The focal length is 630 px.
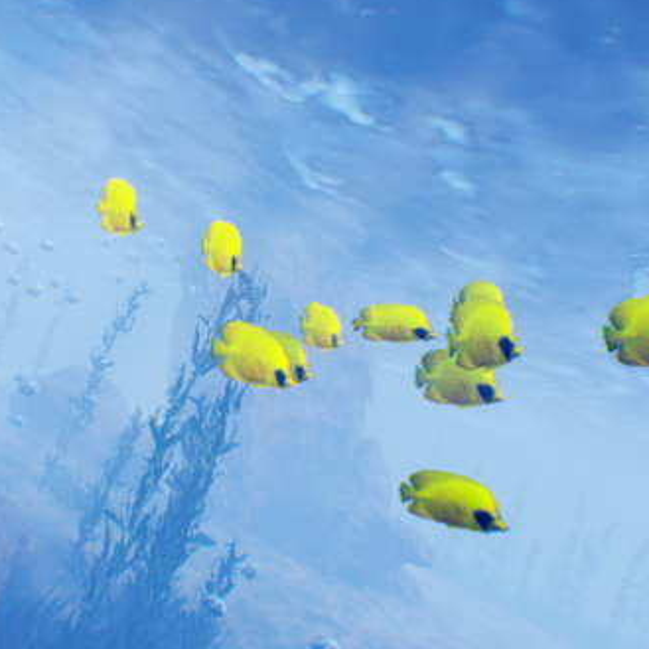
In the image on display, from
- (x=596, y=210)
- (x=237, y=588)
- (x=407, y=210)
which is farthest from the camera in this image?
(x=407, y=210)

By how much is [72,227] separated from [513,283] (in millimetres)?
34705

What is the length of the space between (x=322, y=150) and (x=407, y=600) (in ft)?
62.8

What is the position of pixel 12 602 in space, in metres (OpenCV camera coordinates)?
(-6.27, 5.59, 11.81)

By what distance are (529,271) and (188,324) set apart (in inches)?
699

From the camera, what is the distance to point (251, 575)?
17.0 m

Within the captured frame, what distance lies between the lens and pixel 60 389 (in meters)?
27.2

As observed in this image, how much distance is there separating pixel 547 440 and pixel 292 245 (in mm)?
42355

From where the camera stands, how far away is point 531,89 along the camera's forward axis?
1329 centimetres

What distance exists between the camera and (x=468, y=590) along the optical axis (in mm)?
39303

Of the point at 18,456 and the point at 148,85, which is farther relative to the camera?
the point at 18,456

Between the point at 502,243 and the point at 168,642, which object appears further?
the point at 502,243

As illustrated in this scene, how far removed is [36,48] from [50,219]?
30.9m

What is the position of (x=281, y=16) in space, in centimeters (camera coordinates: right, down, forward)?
(-100, -650, 1328)

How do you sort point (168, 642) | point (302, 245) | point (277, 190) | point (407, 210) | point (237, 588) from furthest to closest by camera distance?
1. point (302, 245)
2. point (277, 190)
3. point (407, 210)
4. point (237, 588)
5. point (168, 642)

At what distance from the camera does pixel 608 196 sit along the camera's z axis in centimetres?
1640

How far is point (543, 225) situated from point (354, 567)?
1517cm

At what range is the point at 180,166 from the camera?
2438 cm

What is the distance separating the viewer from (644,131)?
13.6 m

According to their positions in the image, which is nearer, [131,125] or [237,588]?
[237,588]

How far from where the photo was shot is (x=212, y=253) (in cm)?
575

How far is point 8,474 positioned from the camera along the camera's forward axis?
19023mm

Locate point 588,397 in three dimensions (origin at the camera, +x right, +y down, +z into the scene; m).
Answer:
(14.27, 4.04, 38.73)
